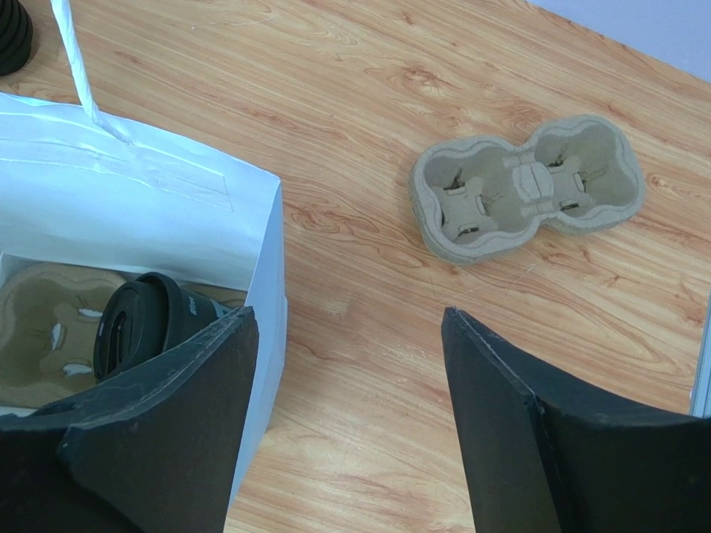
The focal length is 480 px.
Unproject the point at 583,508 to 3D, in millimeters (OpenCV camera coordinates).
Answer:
(30, 32, 63)

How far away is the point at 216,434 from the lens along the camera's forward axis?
0.349 ft

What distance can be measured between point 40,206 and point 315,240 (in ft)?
0.751

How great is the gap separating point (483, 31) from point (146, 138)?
46.2 centimetres

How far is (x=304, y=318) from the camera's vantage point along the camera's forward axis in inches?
16.78

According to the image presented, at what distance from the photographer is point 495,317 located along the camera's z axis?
0.453 meters

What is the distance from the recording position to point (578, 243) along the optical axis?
483 millimetres

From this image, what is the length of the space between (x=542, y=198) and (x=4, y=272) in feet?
1.434

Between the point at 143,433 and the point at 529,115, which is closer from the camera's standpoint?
the point at 143,433

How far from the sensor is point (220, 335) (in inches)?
4.57

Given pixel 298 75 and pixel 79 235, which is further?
pixel 298 75

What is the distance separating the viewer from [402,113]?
487mm

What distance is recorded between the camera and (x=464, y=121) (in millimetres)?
495

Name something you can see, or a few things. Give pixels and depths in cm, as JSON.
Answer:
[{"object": "takeout coffee", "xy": [146, 325], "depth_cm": 28.6}]

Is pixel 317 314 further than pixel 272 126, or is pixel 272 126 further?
pixel 272 126

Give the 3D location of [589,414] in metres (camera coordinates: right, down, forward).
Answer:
(0.033, 0.021, 0.068)

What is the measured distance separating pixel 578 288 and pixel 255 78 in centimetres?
38.2

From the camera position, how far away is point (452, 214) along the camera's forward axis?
17.57 inches
